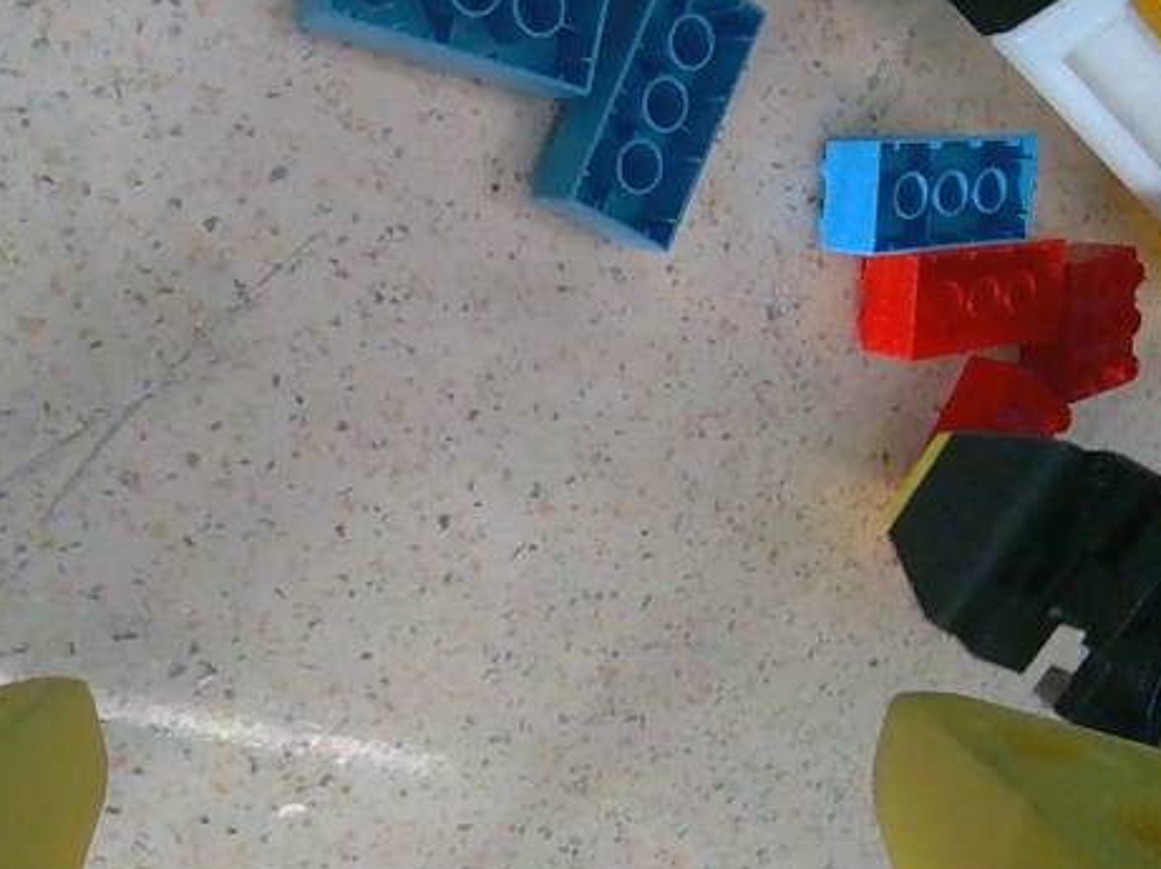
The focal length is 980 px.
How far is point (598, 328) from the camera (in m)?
0.263
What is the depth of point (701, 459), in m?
0.287
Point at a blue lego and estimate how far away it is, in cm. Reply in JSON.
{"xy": [628, 152], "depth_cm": 23.8}
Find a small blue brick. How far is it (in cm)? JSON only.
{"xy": [923, 192], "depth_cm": 27.2}
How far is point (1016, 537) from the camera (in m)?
0.250
